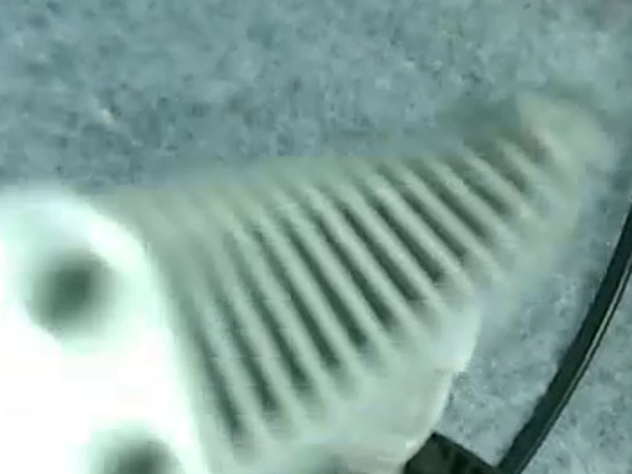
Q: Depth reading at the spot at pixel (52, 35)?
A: 19.0 centimeters
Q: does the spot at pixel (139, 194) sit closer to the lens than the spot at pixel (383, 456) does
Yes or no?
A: No
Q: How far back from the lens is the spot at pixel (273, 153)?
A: 18.0 centimeters
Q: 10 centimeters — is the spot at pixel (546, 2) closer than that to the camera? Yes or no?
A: No
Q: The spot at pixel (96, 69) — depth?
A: 18.7 centimeters
